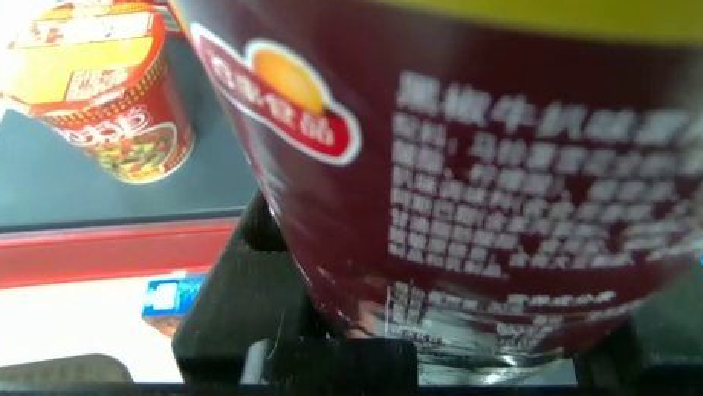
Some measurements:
Need to know how long the red noodle cup at (92, 81) is before moving on. Tell me briefly.
=> 10.8 centimeters or so.
